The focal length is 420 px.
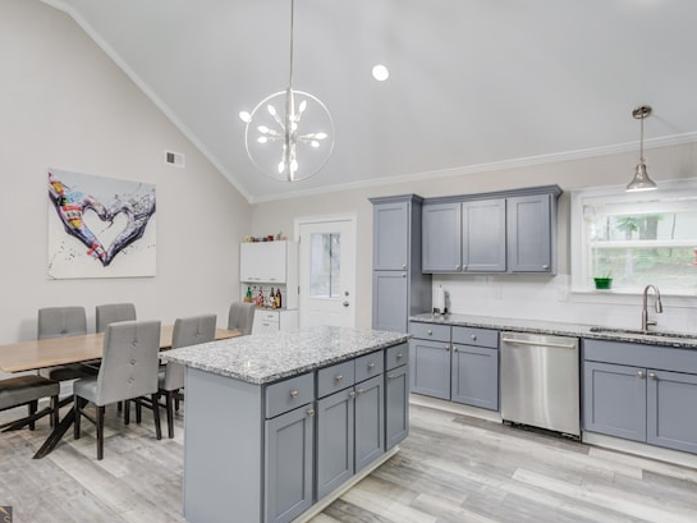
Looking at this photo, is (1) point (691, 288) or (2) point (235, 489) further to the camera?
(1) point (691, 288)

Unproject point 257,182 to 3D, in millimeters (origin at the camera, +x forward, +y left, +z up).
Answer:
(6062, 1330, 1159)

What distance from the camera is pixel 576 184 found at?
13.1ft

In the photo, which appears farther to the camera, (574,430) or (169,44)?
(169,44)

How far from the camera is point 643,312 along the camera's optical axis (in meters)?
3.52

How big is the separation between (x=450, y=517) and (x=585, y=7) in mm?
3352

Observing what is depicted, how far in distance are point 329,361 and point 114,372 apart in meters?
1.80

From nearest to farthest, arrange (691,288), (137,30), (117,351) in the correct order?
(117,351) < (691,288) < (137,30)

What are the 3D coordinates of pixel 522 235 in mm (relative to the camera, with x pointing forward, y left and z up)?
(3960, -1635, 242)

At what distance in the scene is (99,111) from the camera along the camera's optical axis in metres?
4.66

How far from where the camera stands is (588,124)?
366cm

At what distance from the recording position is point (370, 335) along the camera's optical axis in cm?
302

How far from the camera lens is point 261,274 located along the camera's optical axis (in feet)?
19.9

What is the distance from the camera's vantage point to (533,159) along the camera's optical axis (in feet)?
13.8

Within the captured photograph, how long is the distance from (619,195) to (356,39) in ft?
8.96

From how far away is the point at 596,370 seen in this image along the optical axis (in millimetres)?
3343

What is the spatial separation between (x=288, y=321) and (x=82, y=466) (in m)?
3.21

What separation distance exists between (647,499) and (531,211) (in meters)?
2.33

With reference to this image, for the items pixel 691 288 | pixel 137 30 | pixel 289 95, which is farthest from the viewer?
pixel 137 30

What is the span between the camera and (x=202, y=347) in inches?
100.0

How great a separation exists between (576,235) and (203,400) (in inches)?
140

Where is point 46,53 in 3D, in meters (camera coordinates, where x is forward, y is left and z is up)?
(4.23, 3.11, 2.15)

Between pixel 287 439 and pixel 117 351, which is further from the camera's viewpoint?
pixel 117 351
